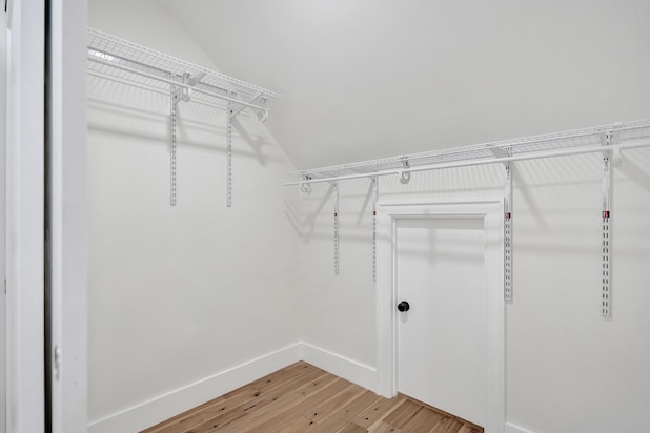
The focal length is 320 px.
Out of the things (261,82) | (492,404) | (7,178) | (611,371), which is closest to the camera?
(7,178)

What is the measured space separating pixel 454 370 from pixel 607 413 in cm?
83

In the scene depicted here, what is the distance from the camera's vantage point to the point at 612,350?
1.69m

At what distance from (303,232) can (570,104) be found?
2269 millimetres

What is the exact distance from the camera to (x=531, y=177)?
192cm

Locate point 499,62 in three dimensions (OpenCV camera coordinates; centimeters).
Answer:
(90, -79, 167)

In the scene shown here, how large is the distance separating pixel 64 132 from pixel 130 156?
176cm

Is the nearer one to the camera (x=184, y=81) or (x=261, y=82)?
(x=184, y=81)

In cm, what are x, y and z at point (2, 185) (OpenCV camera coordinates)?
(-106, -10, 107)

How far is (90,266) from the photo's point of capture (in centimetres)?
196

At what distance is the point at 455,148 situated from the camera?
2014 mm

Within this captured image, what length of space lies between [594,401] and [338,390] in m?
1.69

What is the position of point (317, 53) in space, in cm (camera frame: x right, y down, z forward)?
(-5, -106, 211)

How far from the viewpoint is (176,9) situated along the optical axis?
7.73 ft

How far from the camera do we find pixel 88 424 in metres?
1.95

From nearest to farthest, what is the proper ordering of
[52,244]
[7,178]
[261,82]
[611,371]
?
1. [52,244]
2. [7,178]
3. [611,371]
4. [261,82]

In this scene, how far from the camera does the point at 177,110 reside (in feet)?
7.70

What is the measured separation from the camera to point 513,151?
6.62 feet

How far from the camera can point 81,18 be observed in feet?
2.00

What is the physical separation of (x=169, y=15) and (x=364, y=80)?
1.54 metres

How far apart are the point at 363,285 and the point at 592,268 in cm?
156

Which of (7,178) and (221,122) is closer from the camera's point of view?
(7,178)

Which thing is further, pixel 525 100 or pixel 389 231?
pixel 389 231
